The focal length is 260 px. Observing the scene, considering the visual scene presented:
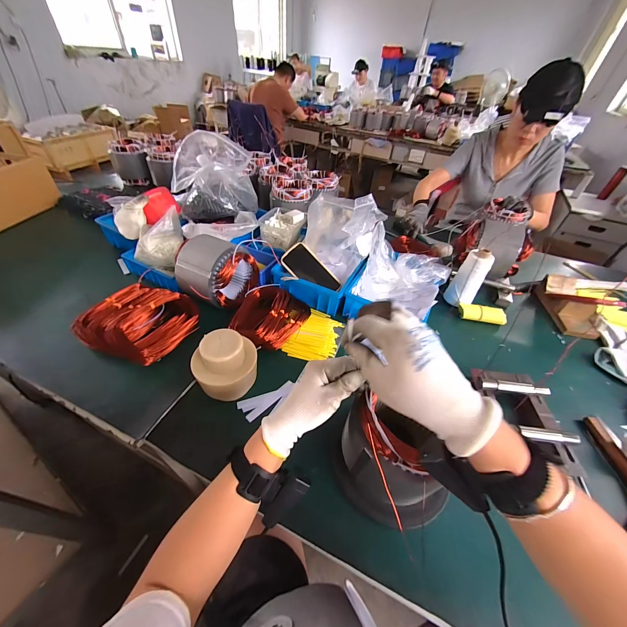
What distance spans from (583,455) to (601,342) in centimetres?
38.9

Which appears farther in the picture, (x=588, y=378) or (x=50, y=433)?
(x=50, y=433)

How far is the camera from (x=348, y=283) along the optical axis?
672 mm

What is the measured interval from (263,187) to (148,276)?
1.925ft

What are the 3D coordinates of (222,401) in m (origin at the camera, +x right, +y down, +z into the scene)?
(-0.171, 0.164, 0.496)

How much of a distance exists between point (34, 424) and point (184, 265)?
3.714 ft

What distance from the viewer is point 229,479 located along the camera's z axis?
1.075ft

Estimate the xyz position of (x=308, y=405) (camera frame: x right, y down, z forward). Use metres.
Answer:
(-0.006, 0.113, 0.323)

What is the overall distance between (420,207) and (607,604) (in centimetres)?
117.0

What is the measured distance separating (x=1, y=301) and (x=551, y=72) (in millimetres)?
1936

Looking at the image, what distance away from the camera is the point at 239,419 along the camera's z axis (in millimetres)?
493

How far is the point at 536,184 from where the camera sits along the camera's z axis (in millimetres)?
1167

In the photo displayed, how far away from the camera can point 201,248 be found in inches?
23.72

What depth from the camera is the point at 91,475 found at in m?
1.012

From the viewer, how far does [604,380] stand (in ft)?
2.056

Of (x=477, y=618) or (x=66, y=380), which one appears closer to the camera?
(x=477, y=618)

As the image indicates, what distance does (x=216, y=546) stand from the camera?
0.297 m

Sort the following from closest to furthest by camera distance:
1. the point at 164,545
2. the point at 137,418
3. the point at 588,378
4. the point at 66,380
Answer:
the point at 164,545 < the point at 137,418 < the point at 66,380 < the point at 588,378

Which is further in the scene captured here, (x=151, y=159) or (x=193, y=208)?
(x=151, y=159)

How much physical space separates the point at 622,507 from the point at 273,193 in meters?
1.124

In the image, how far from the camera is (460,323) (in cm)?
74.2

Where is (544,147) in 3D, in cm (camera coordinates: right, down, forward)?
(95.1, -68.5, 109.1)

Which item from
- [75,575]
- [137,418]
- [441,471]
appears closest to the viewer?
[441,471]
